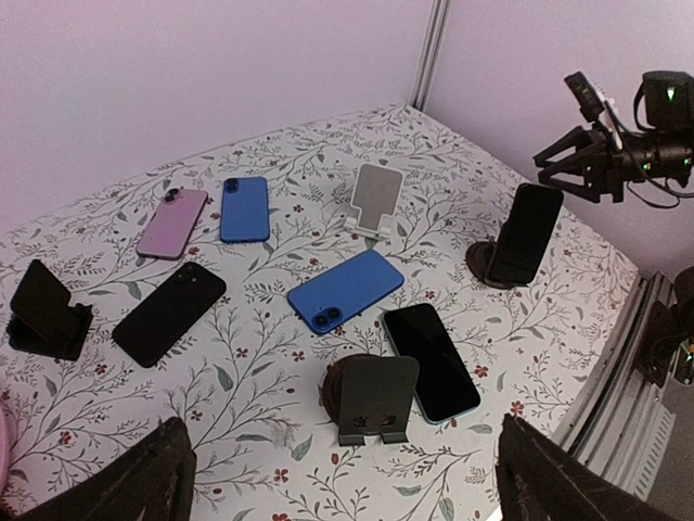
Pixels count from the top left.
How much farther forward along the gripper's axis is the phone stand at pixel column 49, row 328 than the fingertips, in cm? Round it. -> about 18 cm
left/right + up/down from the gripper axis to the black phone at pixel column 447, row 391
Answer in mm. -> 111 mm to the right; 208 mm down
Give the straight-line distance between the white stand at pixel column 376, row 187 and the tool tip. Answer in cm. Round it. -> about 44 cm
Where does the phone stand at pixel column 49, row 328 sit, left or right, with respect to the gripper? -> left
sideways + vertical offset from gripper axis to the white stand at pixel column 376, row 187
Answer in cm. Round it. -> 4 cm to the right; 5 cm down
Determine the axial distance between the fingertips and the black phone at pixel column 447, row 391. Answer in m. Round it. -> about 0.21 m
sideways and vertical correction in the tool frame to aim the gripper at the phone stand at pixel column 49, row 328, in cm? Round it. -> 32 cm to the left; 12 cm down
